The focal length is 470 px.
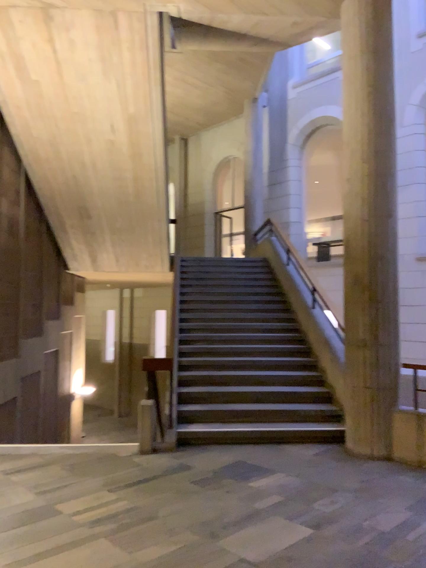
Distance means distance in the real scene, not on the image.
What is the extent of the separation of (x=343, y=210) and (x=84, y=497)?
11.7 ft

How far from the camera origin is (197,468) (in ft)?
14.2

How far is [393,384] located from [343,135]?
8.48 feet

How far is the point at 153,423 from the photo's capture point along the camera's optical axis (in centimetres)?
487

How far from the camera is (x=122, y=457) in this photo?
15.2 ft

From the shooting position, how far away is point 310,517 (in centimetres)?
331

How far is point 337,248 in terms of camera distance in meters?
4.96

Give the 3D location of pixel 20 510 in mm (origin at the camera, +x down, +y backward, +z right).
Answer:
(1671, -3406, -1381)

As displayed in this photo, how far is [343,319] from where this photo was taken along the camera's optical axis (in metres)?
4.84

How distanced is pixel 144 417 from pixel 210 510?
5.19ft

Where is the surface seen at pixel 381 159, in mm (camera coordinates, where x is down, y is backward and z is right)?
(-1210, -4859, 1738)

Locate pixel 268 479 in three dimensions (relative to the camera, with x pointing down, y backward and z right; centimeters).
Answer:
(171, -403, 48)

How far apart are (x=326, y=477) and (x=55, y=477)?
232 cm

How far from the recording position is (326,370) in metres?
4.94

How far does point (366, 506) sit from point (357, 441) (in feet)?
4.10

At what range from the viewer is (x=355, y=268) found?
479 centimetres

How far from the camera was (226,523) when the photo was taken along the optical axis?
126 inches
